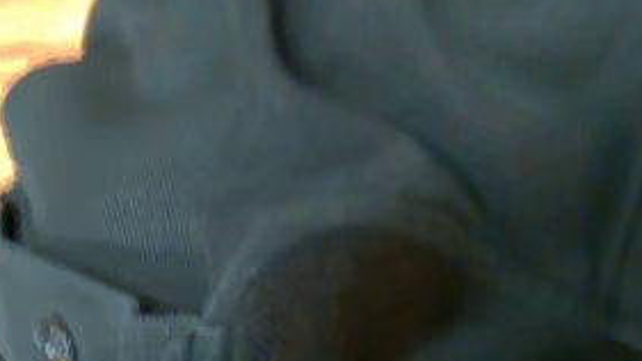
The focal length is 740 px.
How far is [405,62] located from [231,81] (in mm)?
38

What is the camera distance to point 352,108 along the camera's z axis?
0.158 meters

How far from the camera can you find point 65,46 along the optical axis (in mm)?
230

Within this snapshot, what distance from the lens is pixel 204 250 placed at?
0.453 ft

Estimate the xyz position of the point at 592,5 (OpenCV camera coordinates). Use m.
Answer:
(0.060, -0.039, 0.168)

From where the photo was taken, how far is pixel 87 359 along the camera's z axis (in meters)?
0.138

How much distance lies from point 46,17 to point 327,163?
13.3cm

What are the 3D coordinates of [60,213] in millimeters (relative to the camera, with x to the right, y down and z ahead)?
(-54, 7, 151)

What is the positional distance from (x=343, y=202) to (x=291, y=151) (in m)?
0.017

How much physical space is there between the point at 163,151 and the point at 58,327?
40 mm

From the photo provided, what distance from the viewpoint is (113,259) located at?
5.66 inches

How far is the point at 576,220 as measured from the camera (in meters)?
0.157

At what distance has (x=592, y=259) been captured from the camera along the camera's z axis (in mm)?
157

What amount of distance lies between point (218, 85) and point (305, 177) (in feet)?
0.098

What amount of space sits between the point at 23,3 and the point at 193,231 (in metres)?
0.138

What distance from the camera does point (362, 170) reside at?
147 millimetres

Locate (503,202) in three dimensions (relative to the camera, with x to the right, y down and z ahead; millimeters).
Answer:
(37, 4, 153)

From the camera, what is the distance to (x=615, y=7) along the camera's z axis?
0.168 m
